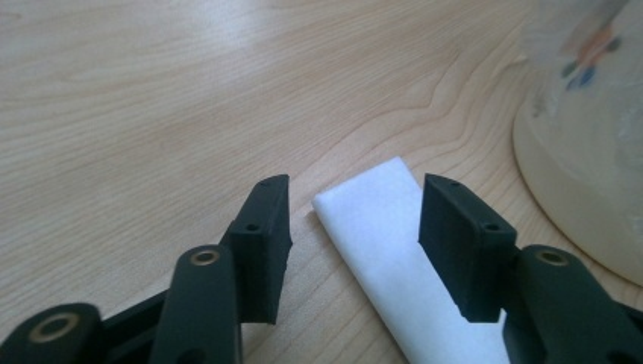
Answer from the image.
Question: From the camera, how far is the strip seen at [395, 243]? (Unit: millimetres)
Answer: 120 mm.

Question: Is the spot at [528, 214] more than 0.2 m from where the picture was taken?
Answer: No.

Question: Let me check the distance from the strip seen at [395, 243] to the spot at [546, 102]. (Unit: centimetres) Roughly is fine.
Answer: 11 cm.

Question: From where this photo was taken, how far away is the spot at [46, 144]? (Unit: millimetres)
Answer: 126 mm.

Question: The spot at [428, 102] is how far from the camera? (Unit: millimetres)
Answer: 184 mm.

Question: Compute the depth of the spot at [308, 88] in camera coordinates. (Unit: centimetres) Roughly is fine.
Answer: 17 cm.

